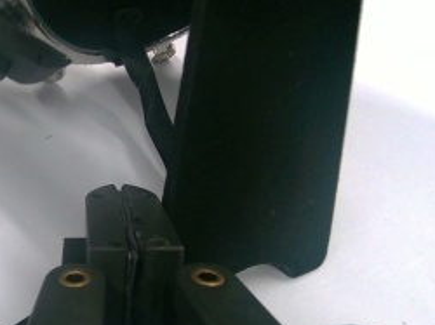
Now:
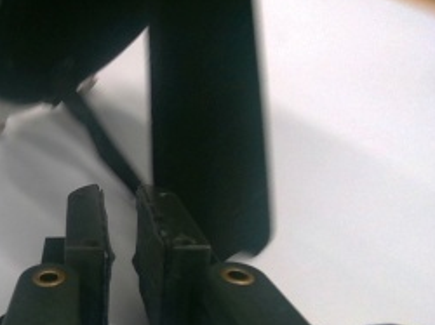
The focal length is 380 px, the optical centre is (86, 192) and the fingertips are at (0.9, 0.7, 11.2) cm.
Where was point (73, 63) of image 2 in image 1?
[142, 18]
